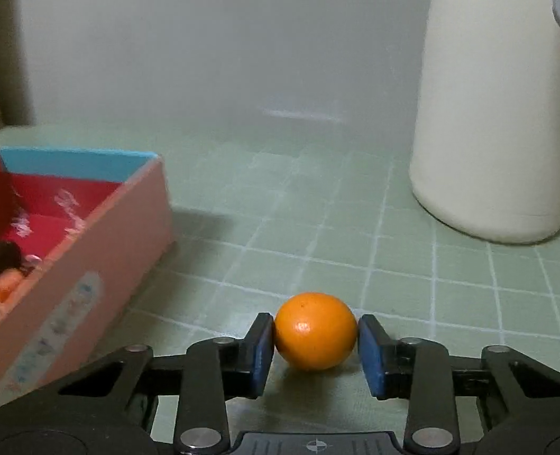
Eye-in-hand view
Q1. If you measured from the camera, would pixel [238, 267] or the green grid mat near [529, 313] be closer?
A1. green grid mat near [529, 313]

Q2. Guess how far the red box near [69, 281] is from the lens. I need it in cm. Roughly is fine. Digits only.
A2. 15

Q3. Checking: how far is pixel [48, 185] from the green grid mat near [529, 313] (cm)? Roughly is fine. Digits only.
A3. 32

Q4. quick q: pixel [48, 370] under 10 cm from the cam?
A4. No

